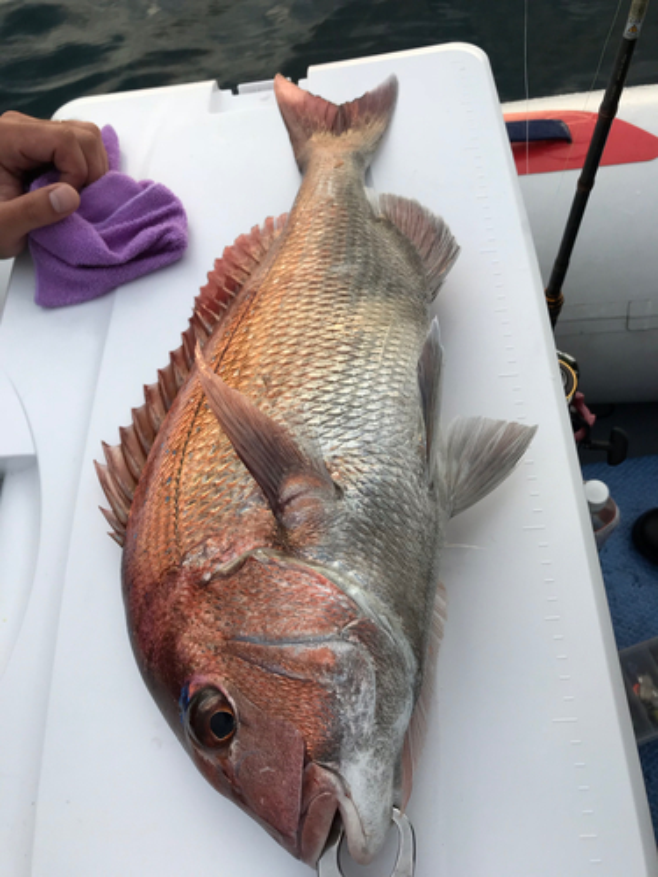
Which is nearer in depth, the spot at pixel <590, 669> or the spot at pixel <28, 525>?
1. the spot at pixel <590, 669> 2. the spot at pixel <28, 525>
1
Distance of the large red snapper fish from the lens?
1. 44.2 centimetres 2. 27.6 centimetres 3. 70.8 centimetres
3
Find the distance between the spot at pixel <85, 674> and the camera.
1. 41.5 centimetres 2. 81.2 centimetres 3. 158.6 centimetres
2
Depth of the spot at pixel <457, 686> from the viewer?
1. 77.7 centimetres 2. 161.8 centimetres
1
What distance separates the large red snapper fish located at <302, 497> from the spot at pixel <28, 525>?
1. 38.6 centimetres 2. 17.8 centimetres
1
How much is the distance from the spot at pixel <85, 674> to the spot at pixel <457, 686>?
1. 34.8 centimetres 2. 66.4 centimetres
1
